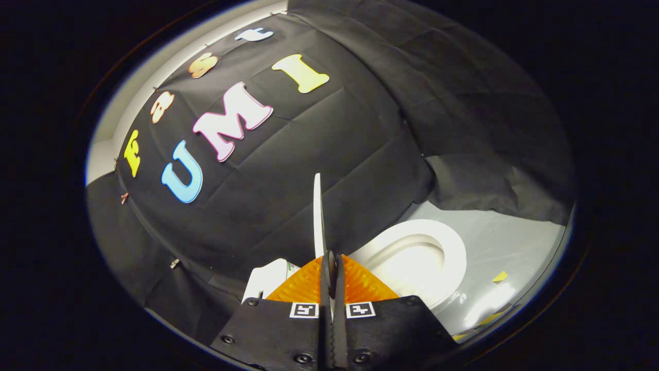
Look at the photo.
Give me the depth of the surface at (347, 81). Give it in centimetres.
61.8 cm
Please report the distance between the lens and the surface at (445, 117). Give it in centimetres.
58.9 cm
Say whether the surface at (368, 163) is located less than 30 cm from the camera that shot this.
no
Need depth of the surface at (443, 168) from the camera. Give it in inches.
33.3 in
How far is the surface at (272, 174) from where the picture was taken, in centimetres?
68.1 cm
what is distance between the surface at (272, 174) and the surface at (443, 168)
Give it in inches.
36.5 in
